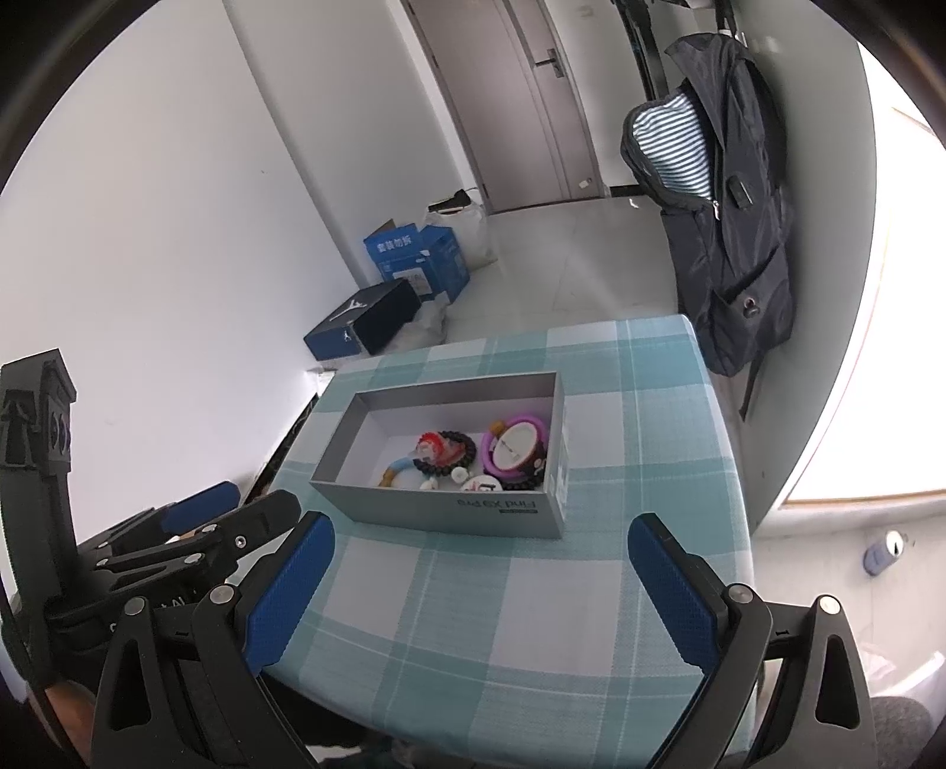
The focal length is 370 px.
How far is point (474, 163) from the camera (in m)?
2.096
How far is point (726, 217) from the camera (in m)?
0.310
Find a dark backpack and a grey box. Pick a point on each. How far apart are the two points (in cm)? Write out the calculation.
Dark backpack: at (704, 148), depth ≈ 29.2 cm
Grey box: at (379, 428), depth ≈ 34.0 cm
Offset in the image plane ≈ 49.4 cm
Depth offset = 34.0 − 29.2 = 4.8 cm
Straight-line distance = √(offset in the image plane² + depth offset²) = √(49.4² + 4.8²) = 49.6 cm
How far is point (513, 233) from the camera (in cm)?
190.0
